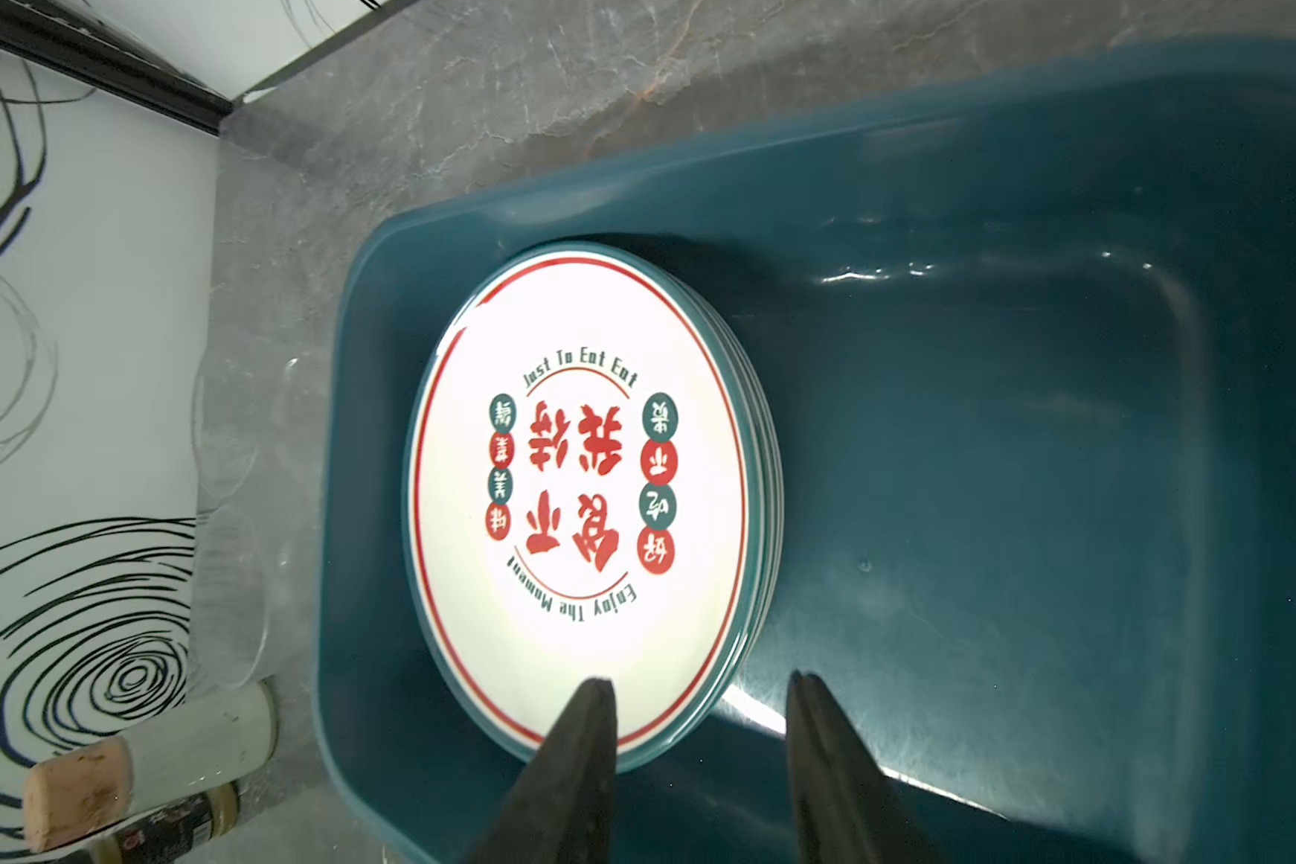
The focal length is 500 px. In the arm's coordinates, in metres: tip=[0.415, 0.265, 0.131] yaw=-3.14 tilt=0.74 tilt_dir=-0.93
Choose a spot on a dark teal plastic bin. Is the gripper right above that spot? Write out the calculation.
Dark teal plastic bin: pixel (1068, 289)
Going straight down, the gripper lands at: (833, 580)
Offset right in the image ≈ 0.081 m
Offset up in the image ≈ 0.095 m
Image right, in the arm's axes = (cos(yaw), sin(yaw)) = (cos(-3.14), sin(-3.14)) = (-1.000, -0.002)
Image up, in the arm's axes = (-sin(yaw), cos(yaw)) = (0.002, -1.000)
Move = offset right · image right + offset up · image up = 0.081 · (-1.000, -0.002) + 0.095 · (0.002, -1.000) = (-0.081, -0.095) m
New position = tip + move = (0.415, 0.265) + (-0.081, -0.095) = (0.334, 0.170) m
Length of the move = √((-0.081)² + (-0.095)²) = 0.125 m
Lined up (within 0.02 m)? 0.125 ≥ 0.02, so no
